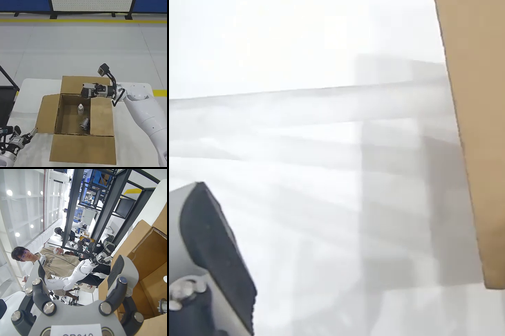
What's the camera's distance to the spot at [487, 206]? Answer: 0.128 metres.
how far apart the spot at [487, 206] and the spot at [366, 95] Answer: 0.210 metres.
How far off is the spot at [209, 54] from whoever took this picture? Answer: 0.312 metres.
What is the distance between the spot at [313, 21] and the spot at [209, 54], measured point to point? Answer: 0.109 metres.
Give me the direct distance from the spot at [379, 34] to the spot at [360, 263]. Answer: 0.246 metres.
